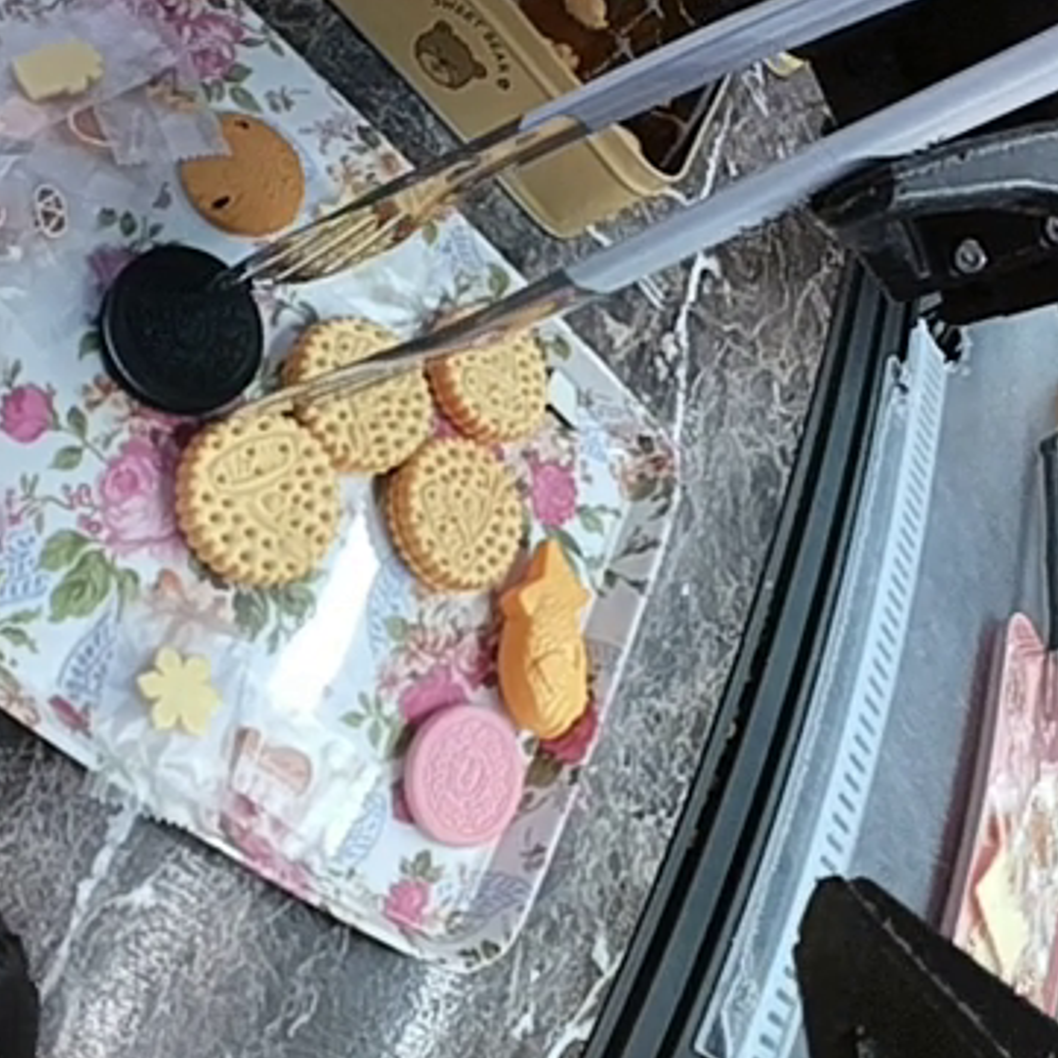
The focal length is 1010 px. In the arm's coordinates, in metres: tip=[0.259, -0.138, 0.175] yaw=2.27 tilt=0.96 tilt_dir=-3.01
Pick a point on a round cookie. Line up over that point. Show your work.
Round cookie: pixel (250, 191)
Going straight down, the gripper lands at: (5, 837)
Offset right in the picture ≈ 0.054 m
Offset up in the picture ≈ 0.186 m
Picture right, in the arm's axes = (cos(yaw), sin(yaw)) = (cos(2.27), sin(2.27)) = (-0.644, 0.765)
Picture up, in the arm's axes = (-sin(yaw), cos(yaw)) = (-0.765, -0.644)
Move = offset right × picture right + offset up × picture up = 0.054 × (-0.644, 0.765) + 0.186 × (-0.765, -0.644) = (-0.177, -0.078) m
Goal = tip + move = (0.259, -0.138) + (-0.177, -0.078) = (0.082, -0.216) m
Distance to move = √((-0.177)² + (-0.078)²) = 0.193 m
Already lined up (within 0.02 m)? 0.193 ≥ 0.02, so no
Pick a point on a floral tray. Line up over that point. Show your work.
Floral tray: pixel (74, 578)
Going straight down, the gripper lands at: (5, 837)
Offset right in the picture ≈ 0.014 m
Offset up in the picture ≈ 0.065 m
Picture right, in the arm's axes = (cos(yaw), sin(yaw)) = (cos(2.27), sin(2.27)) = (-0.644, 0.765)
Picture up, in the arm's axes = (-sin(yaw), cos(yaw)) = (-0.765, -0.644)
Move = offset right × picture right + offset up × picture up = 0.014 × (-0.644, 0.765) + 0.065 × (-0.765, -0.644) = (-0.059, -0.031) m
Goal = tip + move = (0.259, -0.138) + (-0.059, -0.031) = (0.200, -0.169) m
Distance to move = √((-0.059)² + (-0.031)²) = 0.067 m
Already lined up (within 0.02 m)? 0.067 ≥ 0.02, so no
